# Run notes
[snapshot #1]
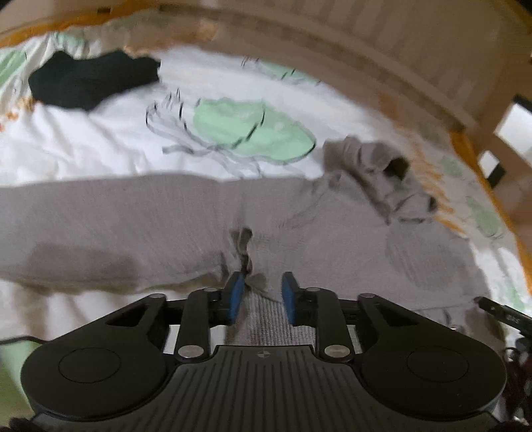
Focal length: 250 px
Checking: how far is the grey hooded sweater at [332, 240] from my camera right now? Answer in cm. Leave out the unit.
24.9
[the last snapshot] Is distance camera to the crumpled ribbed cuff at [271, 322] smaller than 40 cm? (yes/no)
yes
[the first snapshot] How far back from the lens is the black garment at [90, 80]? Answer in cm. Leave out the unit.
27.8
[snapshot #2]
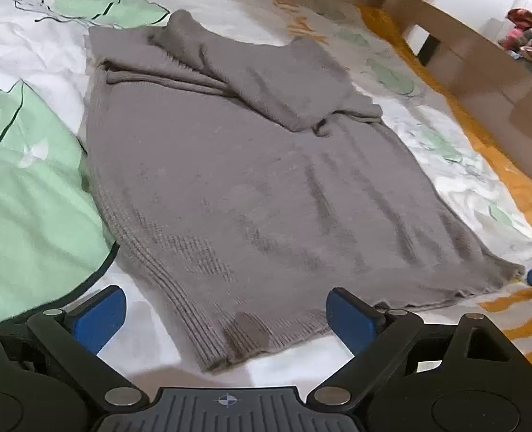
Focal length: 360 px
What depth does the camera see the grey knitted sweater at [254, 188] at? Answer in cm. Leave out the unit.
27.0
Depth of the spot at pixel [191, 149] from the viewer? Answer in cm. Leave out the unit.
27.2
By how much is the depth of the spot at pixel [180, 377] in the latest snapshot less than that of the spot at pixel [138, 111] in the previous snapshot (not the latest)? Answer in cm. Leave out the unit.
16.0
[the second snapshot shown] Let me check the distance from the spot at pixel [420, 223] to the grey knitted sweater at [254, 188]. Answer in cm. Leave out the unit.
18.7
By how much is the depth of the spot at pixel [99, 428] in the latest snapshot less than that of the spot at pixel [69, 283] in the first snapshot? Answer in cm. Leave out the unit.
8.8
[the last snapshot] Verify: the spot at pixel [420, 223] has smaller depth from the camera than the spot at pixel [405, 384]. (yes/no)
no
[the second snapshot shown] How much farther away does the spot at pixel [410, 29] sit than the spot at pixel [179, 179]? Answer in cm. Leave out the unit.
96.0
